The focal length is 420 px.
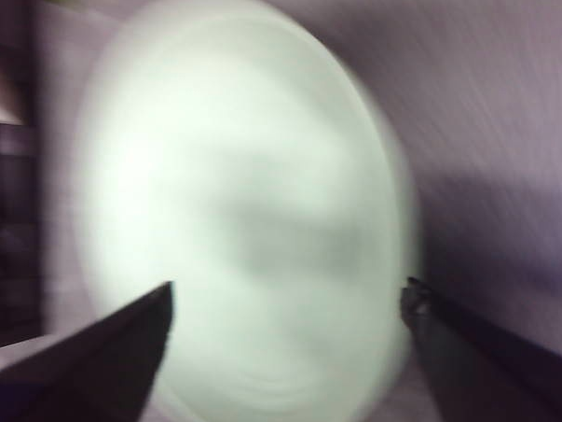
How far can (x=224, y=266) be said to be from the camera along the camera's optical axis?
0.234 metres

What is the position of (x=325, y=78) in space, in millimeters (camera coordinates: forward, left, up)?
(178, -19, 56)

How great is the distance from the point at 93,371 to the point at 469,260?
0.443 ft

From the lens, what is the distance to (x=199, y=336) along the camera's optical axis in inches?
9.73

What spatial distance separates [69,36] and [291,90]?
226mm

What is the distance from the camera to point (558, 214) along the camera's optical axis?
0.493 feet

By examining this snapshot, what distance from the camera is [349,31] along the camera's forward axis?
7.33 inches

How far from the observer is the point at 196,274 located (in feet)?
0.806

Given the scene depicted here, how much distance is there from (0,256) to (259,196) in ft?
0.876

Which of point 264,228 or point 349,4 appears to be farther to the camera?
point 264,228

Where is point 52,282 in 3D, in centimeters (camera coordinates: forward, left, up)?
(36.7, 19.4, -6.1)

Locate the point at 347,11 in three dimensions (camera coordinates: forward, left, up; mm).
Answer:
(186, -29, 88)

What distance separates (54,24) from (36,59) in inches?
1.18

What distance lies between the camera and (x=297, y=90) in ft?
0.625

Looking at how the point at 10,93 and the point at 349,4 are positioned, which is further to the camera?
the point at 10,93

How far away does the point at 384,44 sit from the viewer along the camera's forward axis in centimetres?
17.8

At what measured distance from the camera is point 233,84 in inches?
8.39

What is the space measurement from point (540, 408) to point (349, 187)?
0.399ft

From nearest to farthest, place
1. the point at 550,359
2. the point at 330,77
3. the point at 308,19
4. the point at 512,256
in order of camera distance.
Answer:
the point at 550,359 < the point at 512,256 < the point at 330,77 < the point at 308,19

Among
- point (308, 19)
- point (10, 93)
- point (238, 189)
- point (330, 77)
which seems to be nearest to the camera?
point (330, 77)

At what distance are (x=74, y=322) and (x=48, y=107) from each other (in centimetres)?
18.0

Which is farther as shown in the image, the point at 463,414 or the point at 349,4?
the point at 349,4

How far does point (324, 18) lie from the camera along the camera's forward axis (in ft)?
0.632
